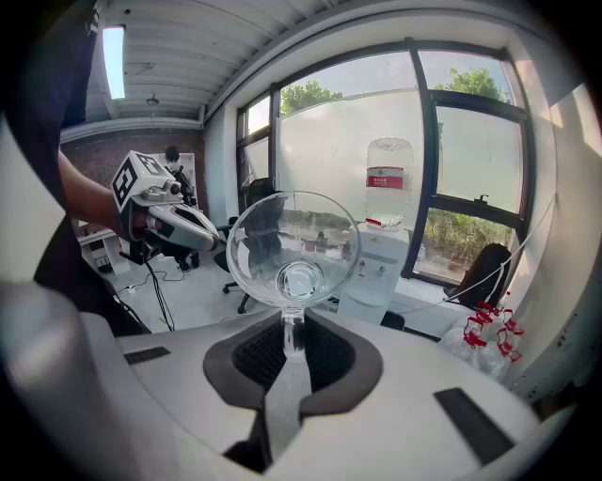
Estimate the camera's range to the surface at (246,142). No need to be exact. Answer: ~2.0 metres.
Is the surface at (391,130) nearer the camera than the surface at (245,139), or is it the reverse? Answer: The surface at (391,130).
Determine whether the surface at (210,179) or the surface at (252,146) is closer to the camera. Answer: The surface at (252,146).
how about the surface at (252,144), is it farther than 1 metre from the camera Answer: Yes.
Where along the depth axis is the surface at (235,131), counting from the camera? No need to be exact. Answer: ~2.1 metres.
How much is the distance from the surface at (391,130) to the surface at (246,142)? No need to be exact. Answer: ~2.1 metres.
